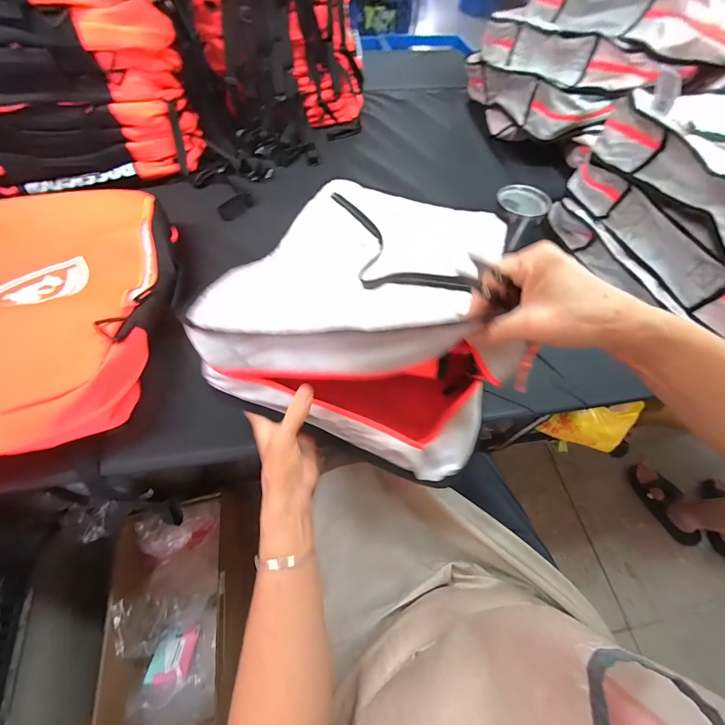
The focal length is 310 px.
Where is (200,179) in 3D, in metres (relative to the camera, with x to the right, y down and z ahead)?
(-0.402, -0.452, 0.764)

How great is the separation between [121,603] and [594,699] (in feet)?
2.98

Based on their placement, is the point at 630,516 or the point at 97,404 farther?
the point at 630,516

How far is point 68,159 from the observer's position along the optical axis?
684 mm

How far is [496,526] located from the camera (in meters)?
0.45

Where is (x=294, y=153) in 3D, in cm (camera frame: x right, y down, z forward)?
(-18.3, -56.4, 83.3)

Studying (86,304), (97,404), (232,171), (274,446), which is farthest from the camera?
(232,171)

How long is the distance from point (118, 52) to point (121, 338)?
2.029 ft

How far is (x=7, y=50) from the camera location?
1.788 feet

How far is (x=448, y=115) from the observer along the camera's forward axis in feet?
3.19

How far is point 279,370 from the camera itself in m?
0.31

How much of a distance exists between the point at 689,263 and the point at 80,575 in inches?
58.48

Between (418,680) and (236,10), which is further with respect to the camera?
(236,10)

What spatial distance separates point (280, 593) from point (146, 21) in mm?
989

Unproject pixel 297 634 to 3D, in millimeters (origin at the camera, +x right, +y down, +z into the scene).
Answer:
(-58, 246, 279)

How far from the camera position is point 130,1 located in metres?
0.58

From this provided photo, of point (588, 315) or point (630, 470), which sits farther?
point (630, 470)

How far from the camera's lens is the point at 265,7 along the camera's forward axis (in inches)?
27.18

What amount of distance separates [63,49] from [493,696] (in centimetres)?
108.8

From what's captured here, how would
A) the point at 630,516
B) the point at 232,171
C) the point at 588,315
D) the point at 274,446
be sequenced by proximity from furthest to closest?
1. the point at 630,516
2. the point at 232,171
3. the point at 274,446
4. the point at 588,315

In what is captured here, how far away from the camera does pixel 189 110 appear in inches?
31.50

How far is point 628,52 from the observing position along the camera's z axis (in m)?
0.68

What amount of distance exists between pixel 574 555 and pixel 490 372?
112.8 centimetres
